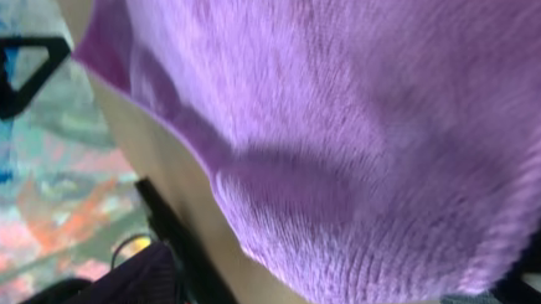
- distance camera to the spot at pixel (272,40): 0.117 m
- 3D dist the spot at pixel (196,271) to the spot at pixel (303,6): 0.373 m
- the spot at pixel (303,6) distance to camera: 0.097 m
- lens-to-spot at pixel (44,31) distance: 1.040 m
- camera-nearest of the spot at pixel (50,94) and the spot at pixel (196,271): The spot at pixel (196,271)
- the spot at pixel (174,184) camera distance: 0.419 m
